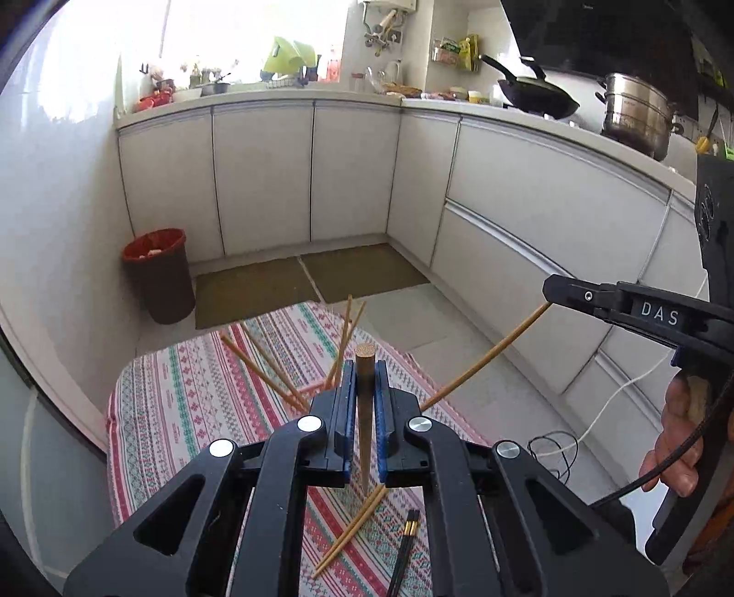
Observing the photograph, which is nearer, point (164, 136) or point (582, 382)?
point (582, 382)

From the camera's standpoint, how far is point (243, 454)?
2.71 inches

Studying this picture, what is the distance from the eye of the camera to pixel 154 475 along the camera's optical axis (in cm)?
27.6

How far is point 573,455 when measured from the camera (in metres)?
0.583

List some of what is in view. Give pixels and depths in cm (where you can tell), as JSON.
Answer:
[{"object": "red liner", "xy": [145, 245], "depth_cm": 82.3}, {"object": "white cabinets", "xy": [261, 174], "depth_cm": 98.9}, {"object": "pink basket", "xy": [312, 390]}, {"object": "wooden chopstick", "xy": [365, 413], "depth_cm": 12.3}]

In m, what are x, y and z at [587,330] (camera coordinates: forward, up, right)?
(0.565, -0.078, 0.571)

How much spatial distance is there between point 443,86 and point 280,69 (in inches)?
35.36

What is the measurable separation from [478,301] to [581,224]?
1.573 feet

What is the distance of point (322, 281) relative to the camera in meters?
1.183

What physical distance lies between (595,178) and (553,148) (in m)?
0.145

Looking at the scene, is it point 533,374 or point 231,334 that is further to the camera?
point 533,374

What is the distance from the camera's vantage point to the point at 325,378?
1.593 ft

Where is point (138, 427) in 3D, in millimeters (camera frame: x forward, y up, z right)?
(333, -221, -396)

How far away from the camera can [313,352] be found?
53.0 cm

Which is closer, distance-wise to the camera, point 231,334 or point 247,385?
point 247,385

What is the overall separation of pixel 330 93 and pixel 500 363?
1.192m

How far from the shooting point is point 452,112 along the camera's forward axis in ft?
2.656

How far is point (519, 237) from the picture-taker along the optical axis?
2.391 ft
